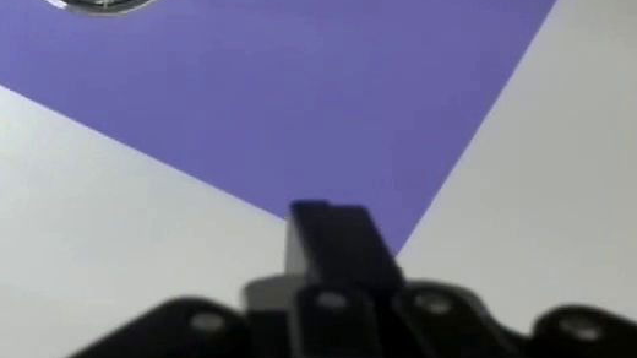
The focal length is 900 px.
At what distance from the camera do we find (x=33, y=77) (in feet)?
1.588

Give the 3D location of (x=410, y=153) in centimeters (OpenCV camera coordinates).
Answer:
(5.3, -1.5, 55.4)

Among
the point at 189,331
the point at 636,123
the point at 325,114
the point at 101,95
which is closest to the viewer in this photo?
the point at 189,331

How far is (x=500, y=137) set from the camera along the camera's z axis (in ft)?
1.853

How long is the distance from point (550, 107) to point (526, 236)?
0.083 m

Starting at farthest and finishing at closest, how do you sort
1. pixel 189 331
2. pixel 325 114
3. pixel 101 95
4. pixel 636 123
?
pixel 636 123
pixel 325 114
pixel 101 95
pixel 189 331

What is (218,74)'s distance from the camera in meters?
0.509

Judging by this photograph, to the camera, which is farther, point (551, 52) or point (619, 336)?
point (551, 52)

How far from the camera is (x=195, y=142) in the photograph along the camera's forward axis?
0.520 metres

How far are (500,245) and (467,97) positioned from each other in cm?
10.2

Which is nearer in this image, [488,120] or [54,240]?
[54,240]

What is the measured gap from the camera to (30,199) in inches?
19.96

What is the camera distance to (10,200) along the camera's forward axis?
0.504 meters

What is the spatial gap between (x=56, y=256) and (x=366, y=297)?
42.3cm

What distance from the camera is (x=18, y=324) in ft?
1.742

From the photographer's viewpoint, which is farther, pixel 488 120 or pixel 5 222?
pixel 488 120

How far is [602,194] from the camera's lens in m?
0.595

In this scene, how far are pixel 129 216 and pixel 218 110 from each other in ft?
0.272

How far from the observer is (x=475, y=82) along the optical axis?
549mm

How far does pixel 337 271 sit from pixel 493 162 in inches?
17.32

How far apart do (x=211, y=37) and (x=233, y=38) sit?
0.013 meters

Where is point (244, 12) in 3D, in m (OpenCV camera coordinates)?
(-0.042, -0.093, 0.501)

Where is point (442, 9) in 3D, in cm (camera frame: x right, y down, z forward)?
(6.9, -9.7, 52.8)
